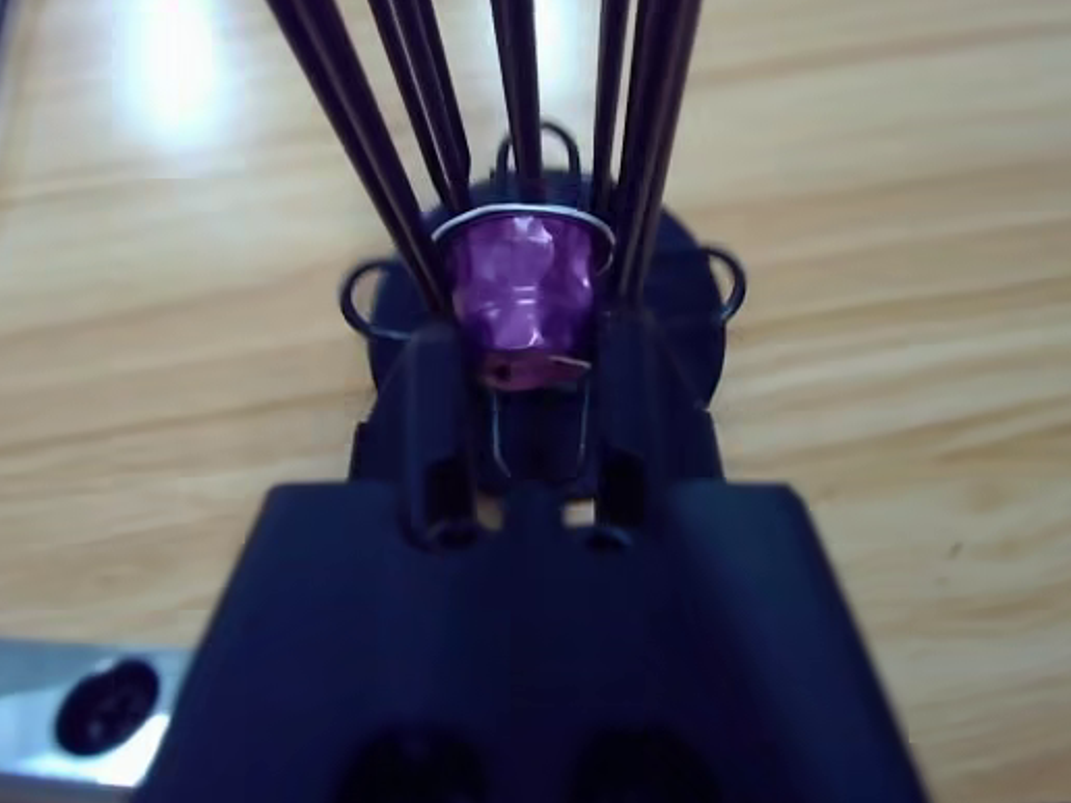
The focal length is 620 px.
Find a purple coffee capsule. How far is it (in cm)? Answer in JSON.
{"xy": [526, 264], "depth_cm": 10.3}
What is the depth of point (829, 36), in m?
0.235
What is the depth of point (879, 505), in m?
0.177
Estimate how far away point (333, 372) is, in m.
0.194
